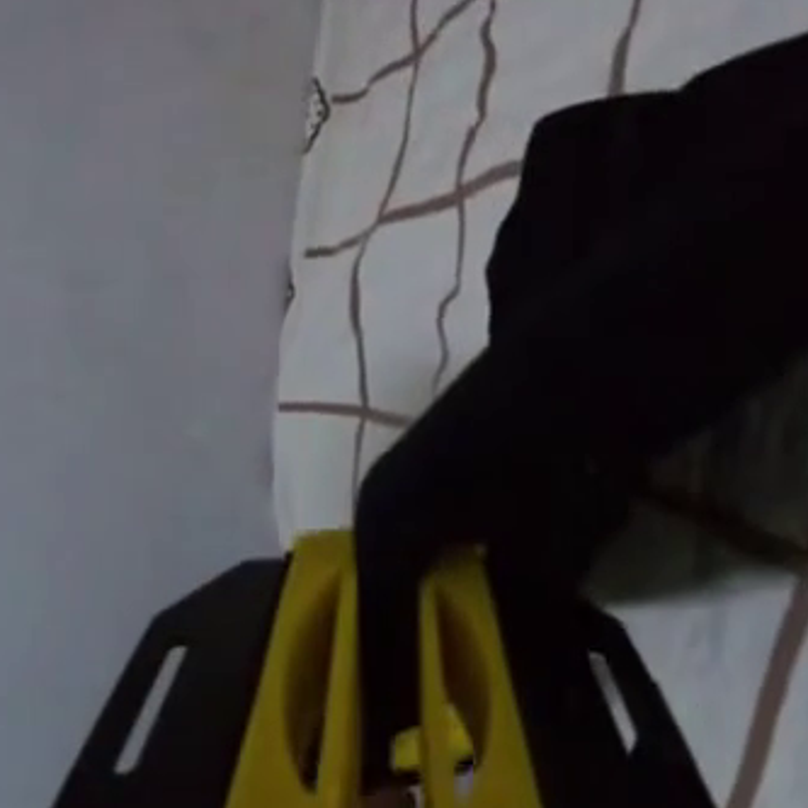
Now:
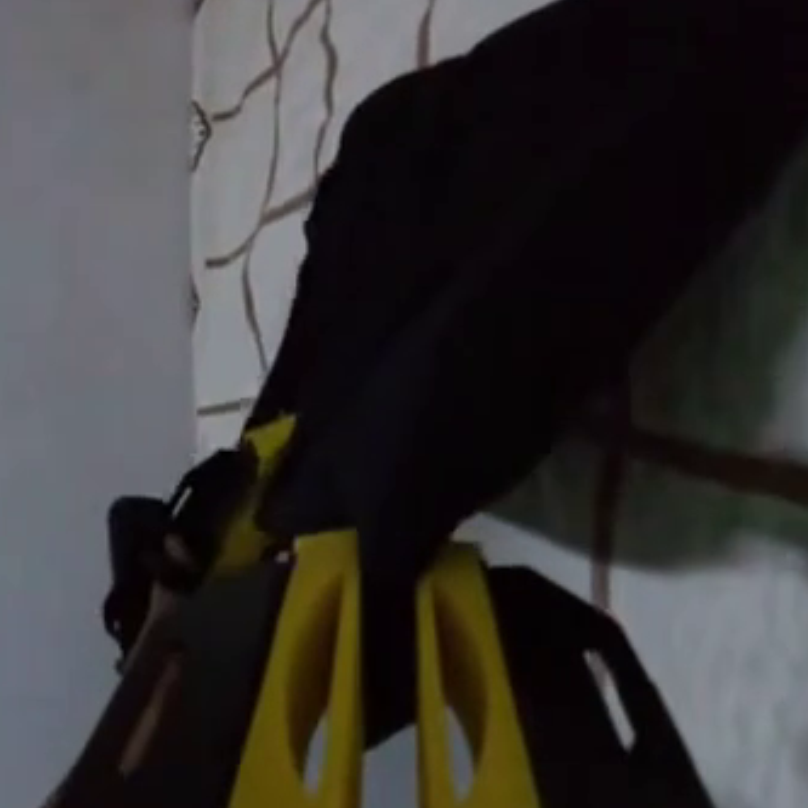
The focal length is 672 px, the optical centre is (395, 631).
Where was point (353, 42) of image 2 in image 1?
[520, 45]
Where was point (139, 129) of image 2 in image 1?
[256, 101]
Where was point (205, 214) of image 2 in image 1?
[312, 200]
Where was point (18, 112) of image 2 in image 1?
[132, 67]
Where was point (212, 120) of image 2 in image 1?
[332, 101]
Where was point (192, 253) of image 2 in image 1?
[293, 240]
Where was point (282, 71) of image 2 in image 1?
[422, 61]
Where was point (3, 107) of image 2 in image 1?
[117, 60]
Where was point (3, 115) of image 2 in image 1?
[116, 67]
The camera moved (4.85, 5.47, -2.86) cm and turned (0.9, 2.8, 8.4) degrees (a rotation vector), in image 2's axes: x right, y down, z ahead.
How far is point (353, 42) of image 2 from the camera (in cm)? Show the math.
Same point in image 1: (520, 45)
Lens distortion: too large to triangulate
Estimated depth ≈ 61.2 cm
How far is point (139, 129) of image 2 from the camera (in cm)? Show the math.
Same point in image 1: (256, 101)
Lens distortion: too large to triangulate
Estimated depth ≈ 108.8 cm
